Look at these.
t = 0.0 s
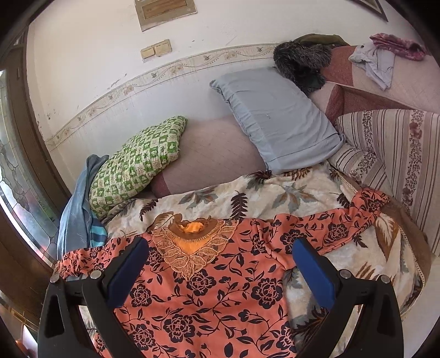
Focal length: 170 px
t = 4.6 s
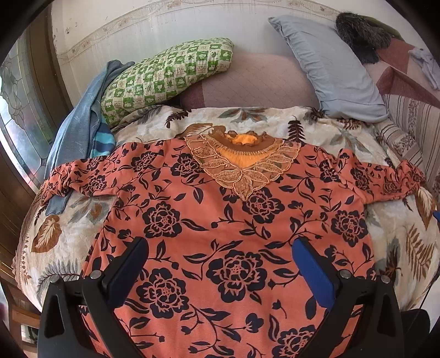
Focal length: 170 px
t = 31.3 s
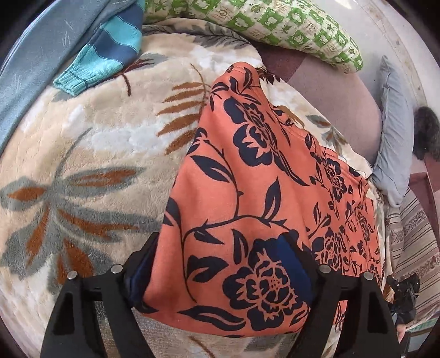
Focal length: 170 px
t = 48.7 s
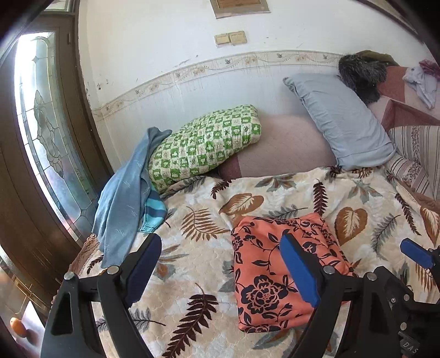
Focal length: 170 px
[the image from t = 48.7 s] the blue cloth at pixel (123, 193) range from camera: 59.5 centimeters.
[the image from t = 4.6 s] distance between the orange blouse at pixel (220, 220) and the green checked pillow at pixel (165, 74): 50.0 centimeters.
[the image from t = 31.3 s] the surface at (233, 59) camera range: 23.5 centimeters.
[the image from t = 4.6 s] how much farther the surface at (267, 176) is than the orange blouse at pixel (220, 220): 6.0 centimeters.
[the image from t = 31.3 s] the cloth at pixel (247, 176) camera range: 12.0 centimeters.
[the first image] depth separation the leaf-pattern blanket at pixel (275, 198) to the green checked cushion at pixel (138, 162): 9.2 centimeters.
